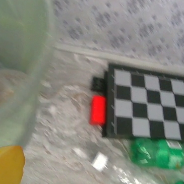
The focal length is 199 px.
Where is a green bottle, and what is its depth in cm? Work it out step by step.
Location: (165, 153)
Opposite edges: (161, 168), (163, 139)
Size in the image = sqrt((163 - 161)^2 + (168 - 139)^2) = 29 px
True size: about 5.9 cm
Depth = focal length * true size / size in the image = 199 * 5.9 / 29 = 40.5 cm
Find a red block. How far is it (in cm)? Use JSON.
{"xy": [98, 110], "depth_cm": 43.8}
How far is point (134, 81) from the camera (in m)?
0.496
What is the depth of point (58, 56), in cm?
51.1
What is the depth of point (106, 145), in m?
0.437
